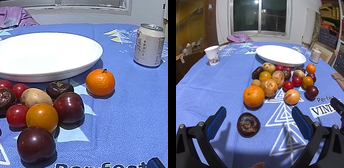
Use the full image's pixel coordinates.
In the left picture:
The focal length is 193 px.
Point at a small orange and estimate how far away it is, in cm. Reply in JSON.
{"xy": [100, 82], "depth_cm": 28.4}
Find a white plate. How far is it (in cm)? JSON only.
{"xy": [42, 55], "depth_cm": 42.8}
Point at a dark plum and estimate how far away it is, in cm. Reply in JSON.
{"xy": [36, 144], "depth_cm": 17.9}
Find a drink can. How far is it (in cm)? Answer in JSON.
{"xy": [149, 45], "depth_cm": 37.0}
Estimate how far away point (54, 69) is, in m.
0.369
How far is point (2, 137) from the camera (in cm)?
22.7
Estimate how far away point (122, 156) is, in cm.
19.9
